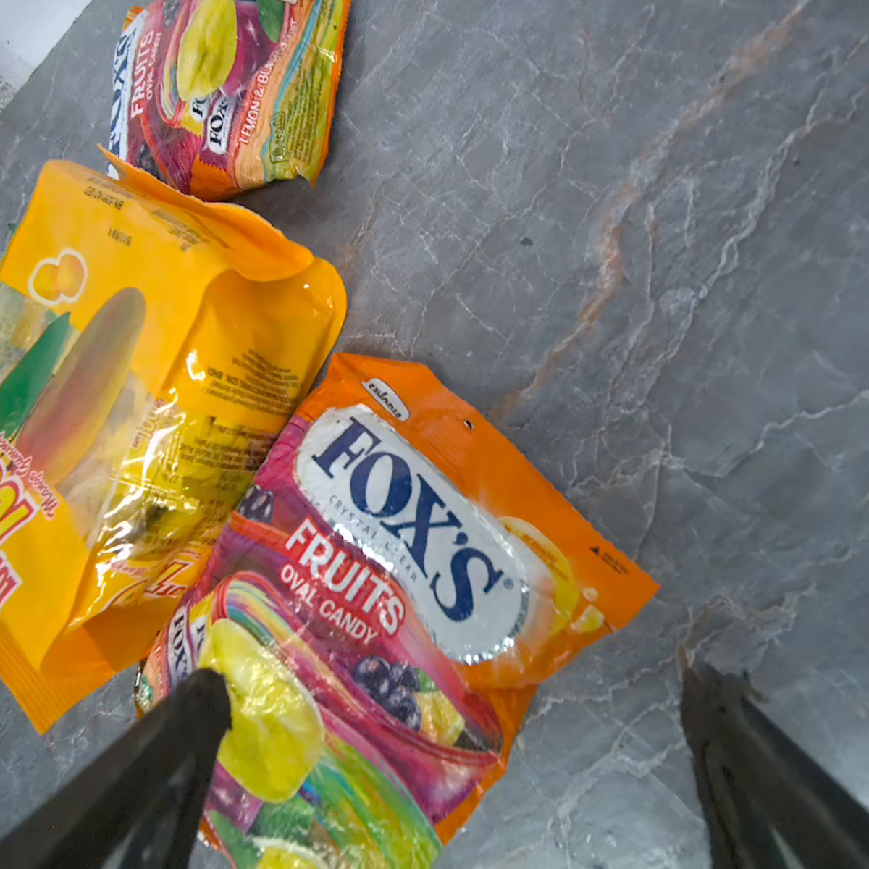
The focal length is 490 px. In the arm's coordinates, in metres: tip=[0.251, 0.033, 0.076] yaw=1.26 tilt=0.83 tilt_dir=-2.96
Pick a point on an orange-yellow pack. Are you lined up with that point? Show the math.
Orange-yellow pack: pixel (127, 421)
Where the gripper would land if lowered vertically: (509, 658)
Gap right in the picture ≈ -0.119 m
Gap up in the picture ≈ 0.065 m
Picture right, in the arm's axes = (cos(yaw), sin(yaw)) = (cos(1.26), sin(1.26)) = (0.306, 0.952)
Picture up, in the arm's axes = (-sin(yaw), cos(yaw)) = (-0.952, 0.306)
Move = gap right × picture right + gap up × picture up = -0.119 × (0.306, 0.952) + 0.065 × (-0.952, 0.306) = (-0.098, -0.093) m
Goal = tip + move = (0.251, 0.033) + (-0.098, -0.093) = (0.153, -0.060) m
Length of the move = √((-0.098)² + (-0.093)²) = 0.135 m
Lined up (within 0.02 m)? 0.135 ≥ 0.02, so no
